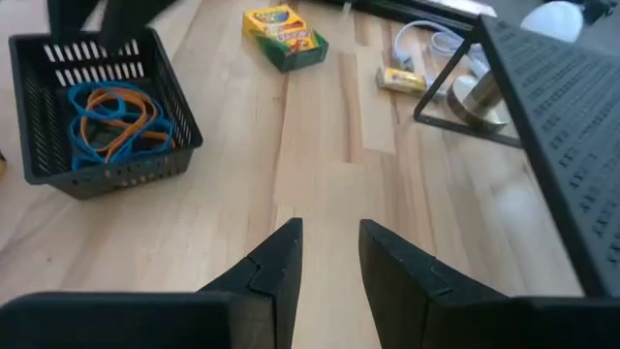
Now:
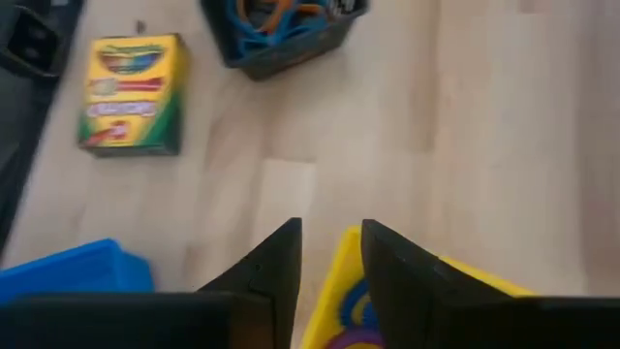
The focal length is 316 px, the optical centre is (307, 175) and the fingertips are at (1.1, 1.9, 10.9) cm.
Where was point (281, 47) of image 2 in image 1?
[114, 166]
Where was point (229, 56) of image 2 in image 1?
[33, 173]
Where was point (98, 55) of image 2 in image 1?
out of view
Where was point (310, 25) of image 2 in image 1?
[156, 150]
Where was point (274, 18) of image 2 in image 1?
[120, 141]
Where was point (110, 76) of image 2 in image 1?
out of view
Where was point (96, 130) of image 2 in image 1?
out of view
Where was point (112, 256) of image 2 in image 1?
out of view
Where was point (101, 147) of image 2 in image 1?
out of view
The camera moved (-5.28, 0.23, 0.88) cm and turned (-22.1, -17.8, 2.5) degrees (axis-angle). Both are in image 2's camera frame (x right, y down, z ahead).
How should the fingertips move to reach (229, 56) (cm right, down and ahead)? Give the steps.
In image 1: (33, 173)
Lens distortion: small
With the camera's turn undone = (33, 173) rotated by (22.1, 17.8, -2.5) degrees = (159, 65)
Parallax in x = 159 - 229 = -70 px
Pixels from centre = 159 - 307 = -148 px
Depth = (focal length · move right - pixels from centre · move ahead) / parallax = (316 · (-5.28) - (-148) · 0.88) / (-70) = (-1668.48 - (-130.24)) / (-70) = -1538.24 / (-70) = 22.0 cm
Right of the camera = (x - centre x) · depth / focal length = (229 - 307) · 22.0 / 316 = -5.4 cm
Down from the camera = (y - centre y) · depth / focal length = (56 - 175) · 22.0 / 316 = -8.3 cm
From the fingertips = (right, down, depth) - fingertips = (-5.4, -8.3, 22.0) - (1.1, 1.9, 10.9) = (-6.5, -10.2, 11.1) cm
Between the fingers? no
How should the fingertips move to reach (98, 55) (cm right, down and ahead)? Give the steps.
In image 1: out of view, so can't triangulate
Estimated depth ≈ 25.9 cm
Right of the camera ≈ -17.4 cm
Down from the camera ≈ -10.0 cm
From the fingertips = (right, down, depth) - fingertips = (-17.4, -10.0, 25.9) - (1.1, 1.9, 10.9) = (-18.5, -11.9, 15.0) cm
Between the fingers? no
